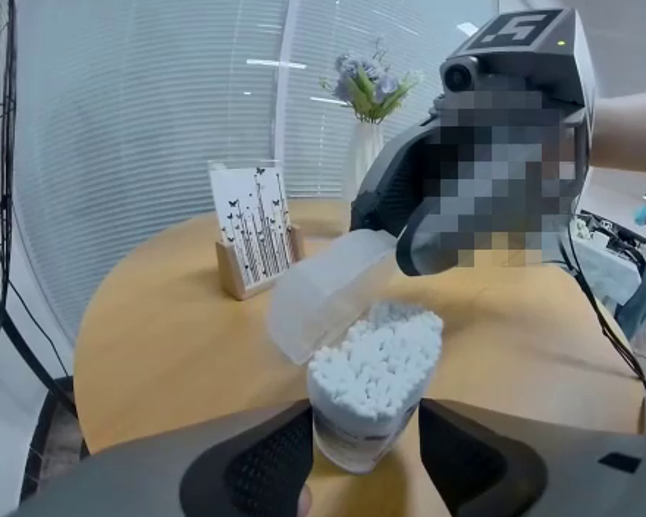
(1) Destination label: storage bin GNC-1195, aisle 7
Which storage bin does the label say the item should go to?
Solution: The label says it should go to storage bin GNC-1195.
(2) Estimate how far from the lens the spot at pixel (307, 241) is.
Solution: ~418 millimetres
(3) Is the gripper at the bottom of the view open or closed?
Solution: Its jaws are open, with the container between them.
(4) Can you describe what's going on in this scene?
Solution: A container packed with cotton swabs sits between the jaws of a gripper, while a second gripper device reaches in near its open translucent lid. Behind them on a round wooden table are a card with a plant and butterfly design in a wooden holder and a vase of flowers. Window blinds cover the background.
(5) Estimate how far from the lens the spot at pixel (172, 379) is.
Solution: ~143 millimetres
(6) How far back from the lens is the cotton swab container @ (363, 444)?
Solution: ~65 millimetres
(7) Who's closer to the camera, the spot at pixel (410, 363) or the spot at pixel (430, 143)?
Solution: the spot at pixel (410, 363)
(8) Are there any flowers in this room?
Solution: Yes, there is a bunch of flowers in a white vase.
